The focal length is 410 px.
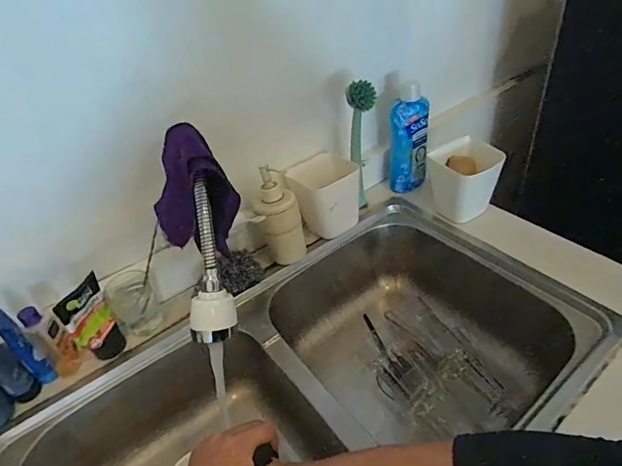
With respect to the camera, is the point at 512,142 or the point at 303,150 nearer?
the point at 303,150

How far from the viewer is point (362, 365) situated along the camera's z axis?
2.486ft

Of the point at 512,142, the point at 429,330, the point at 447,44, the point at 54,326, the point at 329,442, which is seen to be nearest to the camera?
the point at 329,442

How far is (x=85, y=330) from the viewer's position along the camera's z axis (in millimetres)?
614

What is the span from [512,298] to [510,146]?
0.575 meters

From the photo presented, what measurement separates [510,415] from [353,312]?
0.341 metres

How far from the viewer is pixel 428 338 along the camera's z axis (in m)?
0.739

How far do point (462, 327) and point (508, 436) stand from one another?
1.401 ft

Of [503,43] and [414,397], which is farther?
[503,43]

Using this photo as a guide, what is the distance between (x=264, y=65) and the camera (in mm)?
735

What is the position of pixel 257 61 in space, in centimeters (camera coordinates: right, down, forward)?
(-9.3, -29.8, 72.4)

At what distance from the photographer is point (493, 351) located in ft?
2.448

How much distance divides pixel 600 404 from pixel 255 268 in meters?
0.555

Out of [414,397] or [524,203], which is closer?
[414,397]

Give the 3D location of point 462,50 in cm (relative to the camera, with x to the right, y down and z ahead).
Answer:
(37.1, -44.5, 99.7)

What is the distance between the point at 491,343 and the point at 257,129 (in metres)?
0.580

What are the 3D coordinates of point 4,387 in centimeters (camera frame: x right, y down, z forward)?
(-41.5, 20.9, 57.6)

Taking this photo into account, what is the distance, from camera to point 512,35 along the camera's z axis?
1.029 m

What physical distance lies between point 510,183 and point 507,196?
1.81 inches

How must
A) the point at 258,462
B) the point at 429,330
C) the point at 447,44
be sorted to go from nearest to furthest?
1. the point at 258,462
2. the point at 429,330
3. the point at 447,44

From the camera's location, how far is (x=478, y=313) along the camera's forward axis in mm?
759

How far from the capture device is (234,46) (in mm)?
688

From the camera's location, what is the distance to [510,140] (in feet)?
3.574
